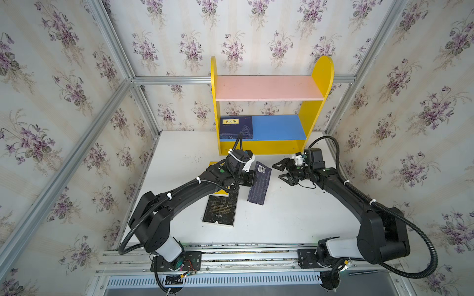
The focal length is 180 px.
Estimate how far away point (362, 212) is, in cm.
46.4
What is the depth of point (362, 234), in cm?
45.2
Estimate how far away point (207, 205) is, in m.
0.885
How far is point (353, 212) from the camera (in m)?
0.501
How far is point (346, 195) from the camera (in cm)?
52.5
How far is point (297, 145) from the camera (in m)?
1.158
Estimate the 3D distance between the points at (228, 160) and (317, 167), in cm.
33.8
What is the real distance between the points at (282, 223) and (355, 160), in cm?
58.1
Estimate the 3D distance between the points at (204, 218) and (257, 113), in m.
0.727
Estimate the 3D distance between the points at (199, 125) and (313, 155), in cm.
80.9
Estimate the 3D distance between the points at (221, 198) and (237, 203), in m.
0.085
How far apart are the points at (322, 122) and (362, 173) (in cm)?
42.5
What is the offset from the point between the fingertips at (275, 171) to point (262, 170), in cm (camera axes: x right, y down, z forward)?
-6.6, -0.6, -1.0
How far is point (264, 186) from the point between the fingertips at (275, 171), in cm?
9.1
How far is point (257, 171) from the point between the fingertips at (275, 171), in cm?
10.3
